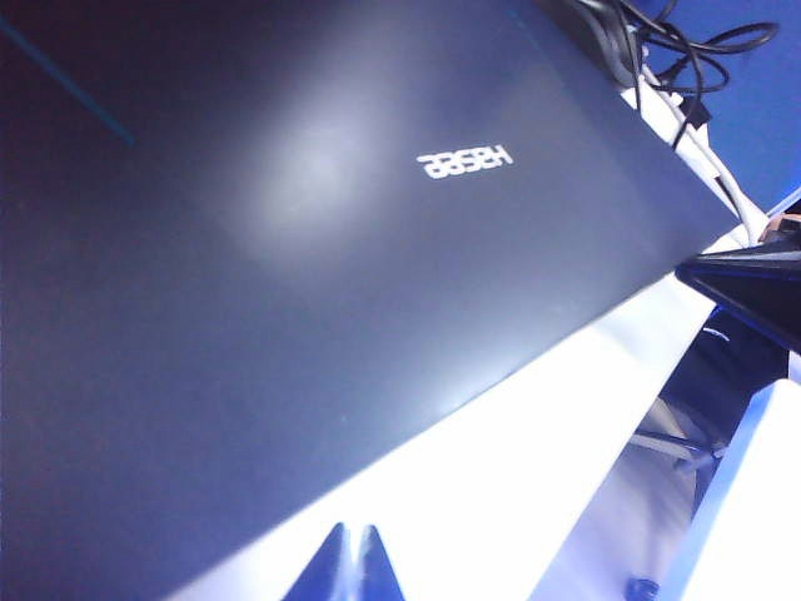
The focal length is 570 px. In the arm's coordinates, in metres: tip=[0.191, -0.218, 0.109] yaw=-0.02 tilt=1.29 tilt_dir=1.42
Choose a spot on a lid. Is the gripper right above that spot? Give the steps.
Lid: at (314, 277)
Spot straight below the gripper: (330, 555)
Gap right in the picture ≈ -0.013 m
Gap up in the picture ≈ 0.062 m
Picture right, in the arm's axes = (cos(yaw), sin(yaw)) = (cos(-0.02), sin(-0.02)) = (1.000, -0.020)
Picture up, in the arm's axes = (-sin(yaw), cos(yaw)) = (0.020, 1.000)
Move = gap right × picture right + gap up × picture up = -0.013 × (1.000, -0.020) + 0.062 × (0.020, 1.000) = (-0.012, 0.062) m
Goal = tip + move = (0.191, -0.218) + (-0.012, 0.062) = (0.179, -0.156) m
Length of the move = √((-0.012)² + 0.062²) = 0.063 m
Lined up (within 0.02 m)? 0.063 ≥ 0.02, so no
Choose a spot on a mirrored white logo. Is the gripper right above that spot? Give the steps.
Mirrored white logo: at (466, 162)
Spot straight below the gripper: (330, 555)
Gap right in the picture ≈ 0.032 m
Gap up in the picture ≈ 0.141 m
Picture right, in the arm's axes = (cos(yaw), sin(yaw)) = (cos(-0.02), sin(-0.02)) = (1.000, -0.020)
Picture up, in the arm's axes = (-sin(yaw), cos(yaw)) = (0.020, 1.000)
Move = gap right × picture right + gap up × picture up = 0.032 × (1.000, -0.020) + 0.141 × (0.020, 1.000) = (0.035, 0.140) m
Goal = tip + move = (0.191, -0.218) + (0.035, 0.140) = (0.226, -0.078) m
Length of the move = √(0.035² + 0.140²) = 0.144 m
Lined up (within 0.02 m)? 0.144 ≥ 0.02, so no
